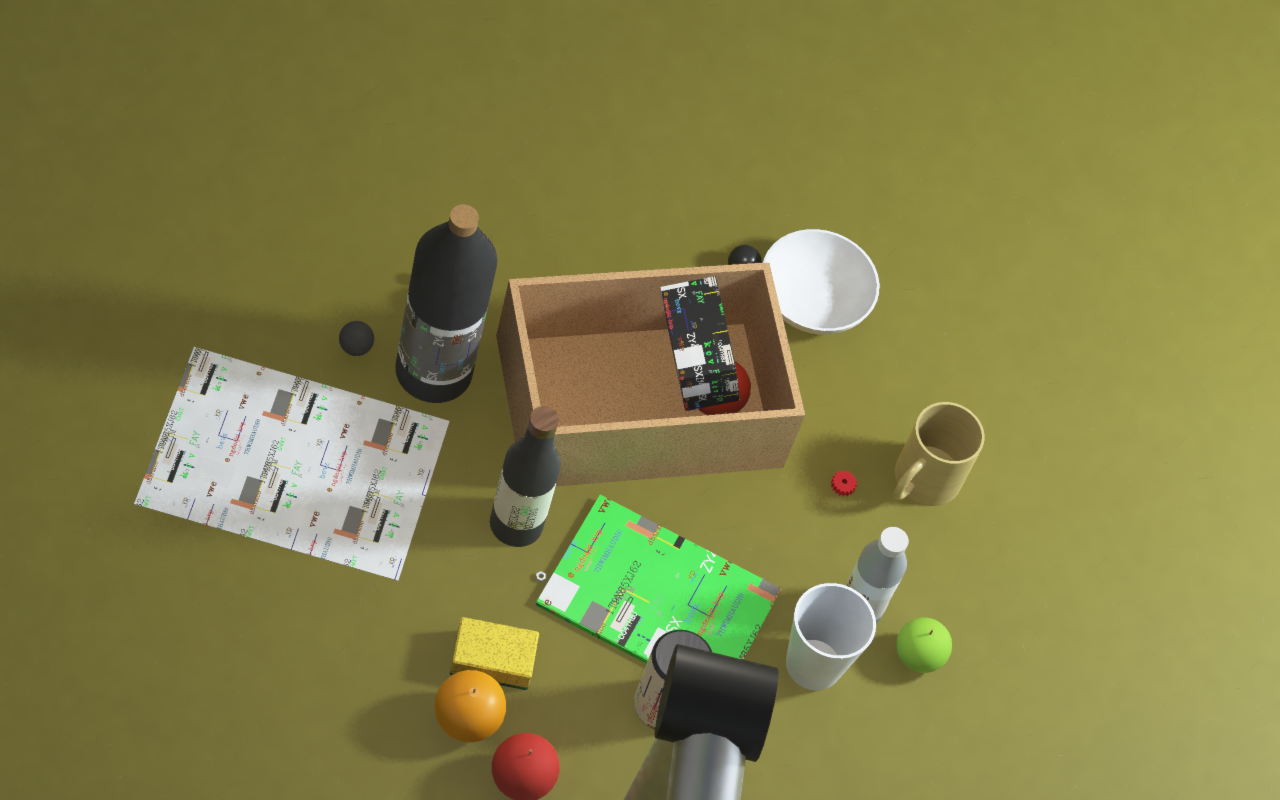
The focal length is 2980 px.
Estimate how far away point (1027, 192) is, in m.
3.632
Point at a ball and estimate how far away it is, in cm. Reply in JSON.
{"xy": [356, 338], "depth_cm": 333.1}
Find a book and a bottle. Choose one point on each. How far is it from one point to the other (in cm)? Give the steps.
Book: pixel (653, 587), depth ≈ 326.4 cm
Bottle: pixel (446, 308), depth ≈ 317.8 cm
Difference in the image plane ≈ 37.5 cm
Depth difference = 326.4 - 317.8 = 8.6 cm
Total distance = sqrt(difference in the image plane^2 + depth difference^2) = sqrt(37.5^2 + 8.6^2) = 38.5 cm
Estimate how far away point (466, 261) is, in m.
3.133
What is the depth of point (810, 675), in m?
3.204
